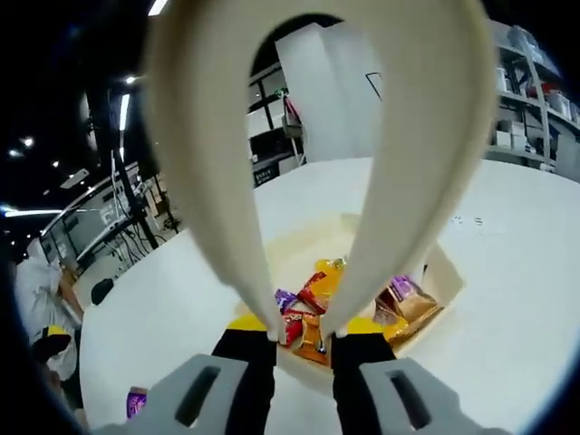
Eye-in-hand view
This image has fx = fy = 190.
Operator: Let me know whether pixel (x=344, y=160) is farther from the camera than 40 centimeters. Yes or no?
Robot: Yes
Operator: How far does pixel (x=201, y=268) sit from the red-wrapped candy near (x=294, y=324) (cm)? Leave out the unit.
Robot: 23.3
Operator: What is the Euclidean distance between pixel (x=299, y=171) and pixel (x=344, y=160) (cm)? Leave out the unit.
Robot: 22.3
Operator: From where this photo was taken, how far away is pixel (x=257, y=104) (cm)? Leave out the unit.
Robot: 312.1
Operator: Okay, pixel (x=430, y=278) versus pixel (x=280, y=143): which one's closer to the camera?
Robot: pixel (x=430, y=278)
